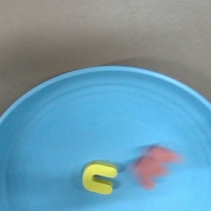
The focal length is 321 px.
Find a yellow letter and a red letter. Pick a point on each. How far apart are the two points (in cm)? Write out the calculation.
Yellow letter: pixel (95, 176), depth ≈ 24.4 cm
Red letter: pixel (154, 164), depth ≈ 24.1 cm
Gap across the image ≈ 4.5 cm
Depth gap = 24.4 - 24.1 = 0.3 cm
Distance = √(gap across the image² + depth gap²) = √(4.5² + 0.3²) = 4.5 cm
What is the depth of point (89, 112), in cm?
23.0
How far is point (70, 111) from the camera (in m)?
0.23
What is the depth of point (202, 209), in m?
0.25
